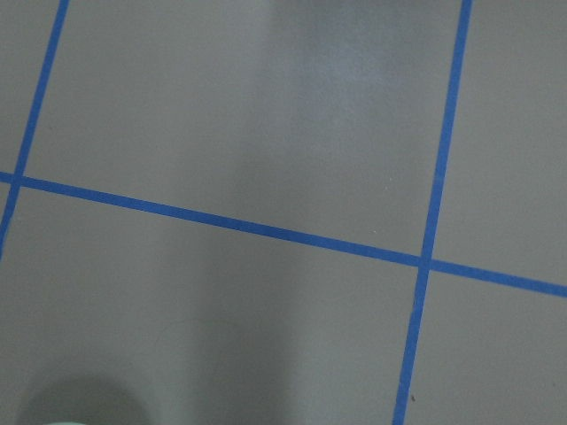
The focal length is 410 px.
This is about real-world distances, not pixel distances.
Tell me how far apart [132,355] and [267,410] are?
13.6 cm

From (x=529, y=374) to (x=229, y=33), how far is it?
1.405 ft

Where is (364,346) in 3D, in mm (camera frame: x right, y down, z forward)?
(74, 124, 375)

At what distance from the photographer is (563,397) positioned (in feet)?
1.19

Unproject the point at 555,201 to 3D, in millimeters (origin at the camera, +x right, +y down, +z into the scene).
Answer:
(252, -9, 377)

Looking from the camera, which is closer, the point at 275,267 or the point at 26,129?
the point at 275,267

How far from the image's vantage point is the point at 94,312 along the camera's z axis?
39.0 centimetres

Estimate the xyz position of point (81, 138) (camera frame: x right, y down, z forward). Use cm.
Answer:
(-20.2, -7.2, 40.7)

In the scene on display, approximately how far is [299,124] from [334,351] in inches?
8.52

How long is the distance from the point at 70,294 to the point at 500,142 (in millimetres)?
435

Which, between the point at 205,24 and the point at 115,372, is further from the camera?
the point at 205,24

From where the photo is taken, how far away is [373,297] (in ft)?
1.24

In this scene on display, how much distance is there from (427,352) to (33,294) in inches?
14.83

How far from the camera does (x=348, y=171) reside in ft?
1.28

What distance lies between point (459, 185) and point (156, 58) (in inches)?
12.63

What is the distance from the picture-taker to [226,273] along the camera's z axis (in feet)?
1.27

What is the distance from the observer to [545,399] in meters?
0.36

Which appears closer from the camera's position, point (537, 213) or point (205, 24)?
point (537, 213)

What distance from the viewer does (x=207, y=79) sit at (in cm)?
40.5

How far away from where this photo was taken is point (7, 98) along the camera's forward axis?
1.360 feet

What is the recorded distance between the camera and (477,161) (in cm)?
38.4
